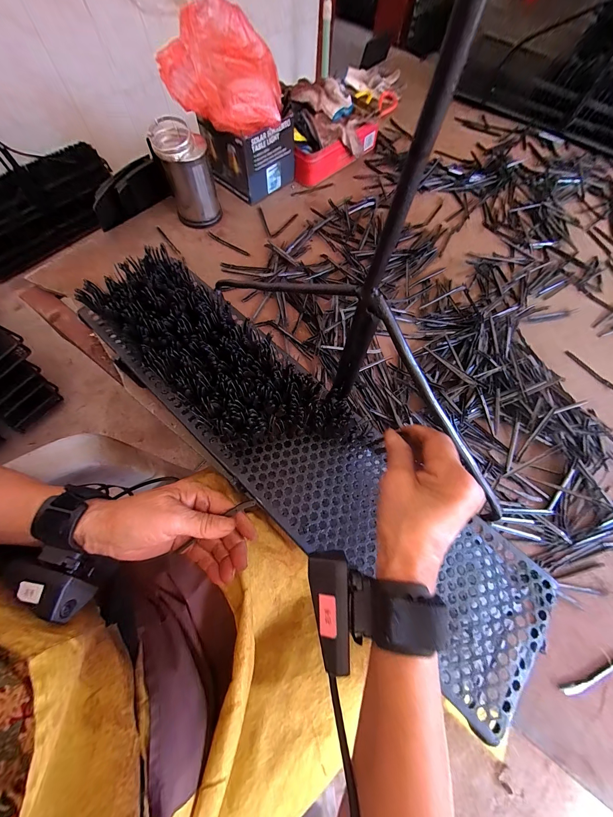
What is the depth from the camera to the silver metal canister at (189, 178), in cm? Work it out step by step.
Opposite edges: (164, 116), (211, 226)
Actual size across the view ≈ 21.1 cm
Size in pixels = √((211 − 164)² + (226 − 116)²) = 120 px
Focal length ≈ 280 px
Distance = focal length × actual size ÷ size in pixels = 280 × 21.1 ÷ 120 = 49.2 cm
